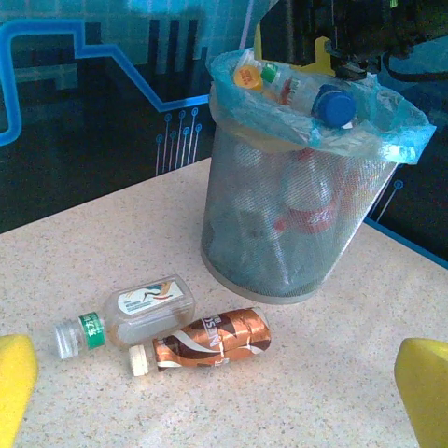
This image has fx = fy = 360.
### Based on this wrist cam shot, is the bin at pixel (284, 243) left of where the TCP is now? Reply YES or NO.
NO.

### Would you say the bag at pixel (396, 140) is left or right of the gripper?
Right.

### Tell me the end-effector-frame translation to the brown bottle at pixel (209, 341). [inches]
0.2 in to the left; 9.0 in down; 9.3 in forward.

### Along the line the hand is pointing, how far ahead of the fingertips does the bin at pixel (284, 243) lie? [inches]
12.9 in.

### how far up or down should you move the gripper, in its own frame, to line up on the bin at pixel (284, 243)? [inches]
6.1 in down.

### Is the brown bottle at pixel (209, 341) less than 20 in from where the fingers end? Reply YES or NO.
YES.

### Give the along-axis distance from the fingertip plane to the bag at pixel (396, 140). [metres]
0.287 m.

